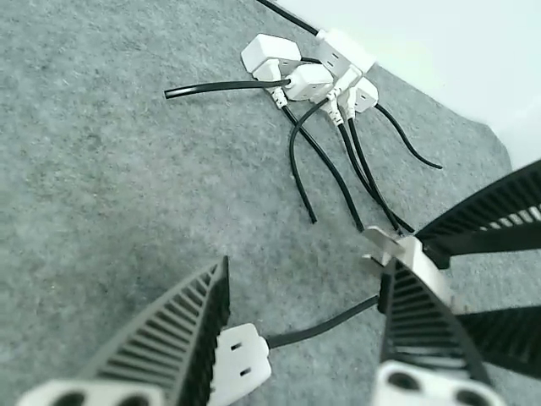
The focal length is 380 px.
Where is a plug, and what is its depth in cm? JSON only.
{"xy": [265, 46], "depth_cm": 31.9}
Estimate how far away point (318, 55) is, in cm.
36.0
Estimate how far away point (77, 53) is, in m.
0.23
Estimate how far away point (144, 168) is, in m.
0.22
